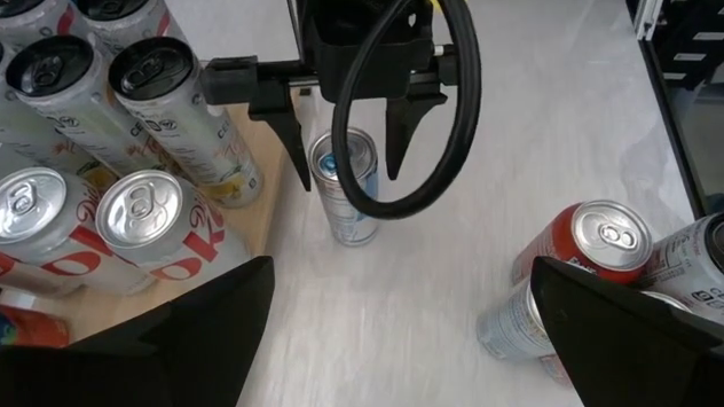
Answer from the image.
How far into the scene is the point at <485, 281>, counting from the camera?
Approximately 365 millimeters.
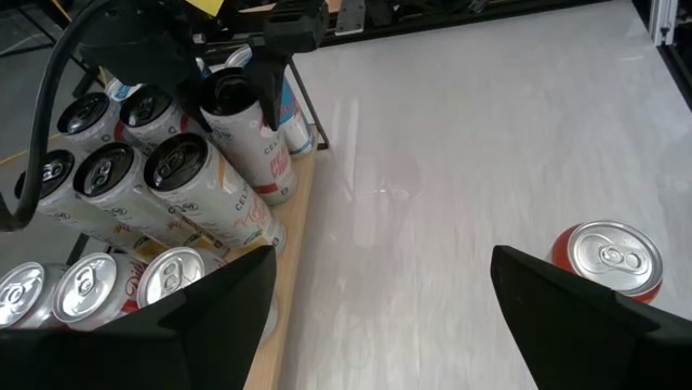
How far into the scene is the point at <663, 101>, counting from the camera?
Approximately 414 millimeters.
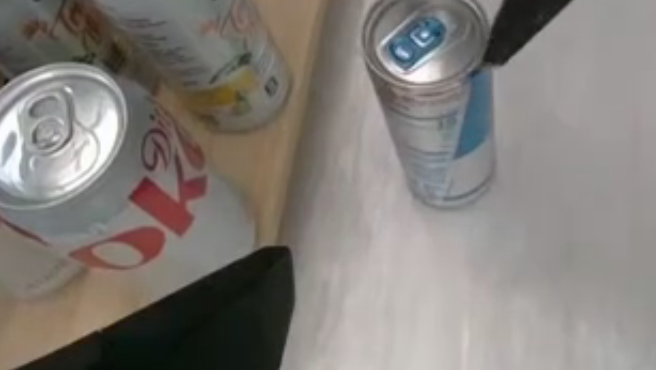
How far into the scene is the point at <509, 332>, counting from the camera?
Approximately 349 millimeters.
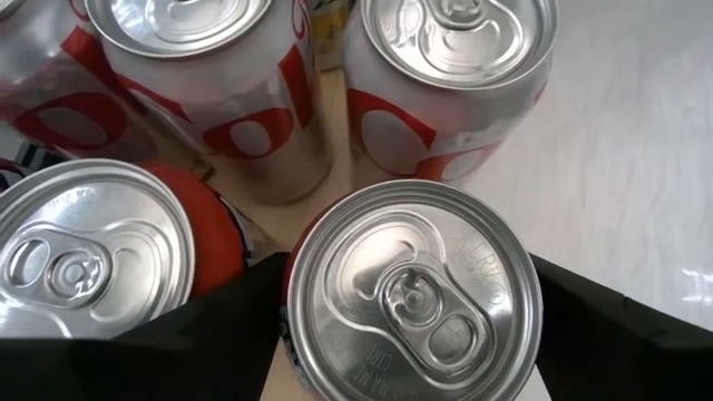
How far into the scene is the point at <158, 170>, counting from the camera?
Approximately 95 millimeters.
